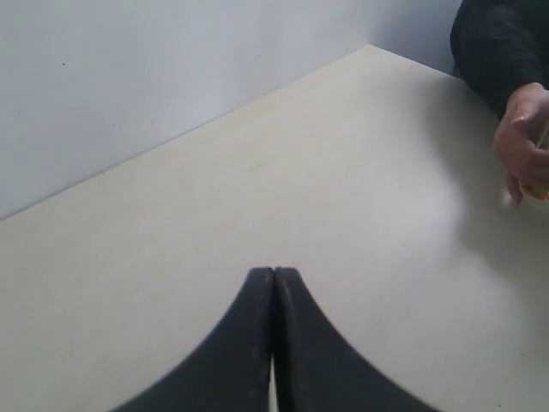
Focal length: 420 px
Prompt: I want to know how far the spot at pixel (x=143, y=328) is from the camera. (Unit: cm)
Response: Approximately 43.2 cm.

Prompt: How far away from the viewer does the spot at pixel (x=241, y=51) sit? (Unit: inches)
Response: Estimated at 26.6 in.

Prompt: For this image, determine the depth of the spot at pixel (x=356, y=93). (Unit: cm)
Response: It's roughly 78.6 cm from the lens.

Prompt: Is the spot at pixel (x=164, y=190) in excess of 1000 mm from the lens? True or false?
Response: False

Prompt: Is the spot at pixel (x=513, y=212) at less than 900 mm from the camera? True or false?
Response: True

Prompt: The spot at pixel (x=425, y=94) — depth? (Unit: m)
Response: Somewhere near 0.782 m.

